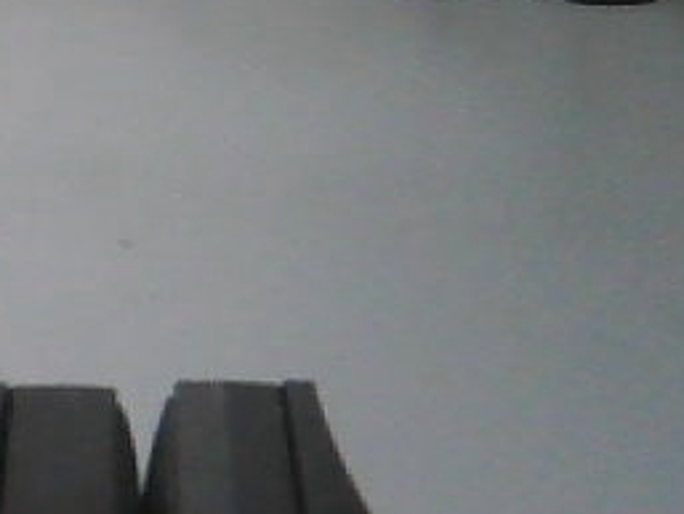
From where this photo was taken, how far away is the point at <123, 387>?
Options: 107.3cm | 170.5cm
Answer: 170.5cm
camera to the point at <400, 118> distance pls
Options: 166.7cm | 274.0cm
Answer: 274.0cm
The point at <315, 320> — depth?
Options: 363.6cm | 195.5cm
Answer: 195.5cm
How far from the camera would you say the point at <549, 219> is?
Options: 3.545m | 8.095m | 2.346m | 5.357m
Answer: 2.346m
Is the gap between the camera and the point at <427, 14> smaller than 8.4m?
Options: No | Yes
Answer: Yes
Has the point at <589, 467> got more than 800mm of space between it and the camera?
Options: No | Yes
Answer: Yes
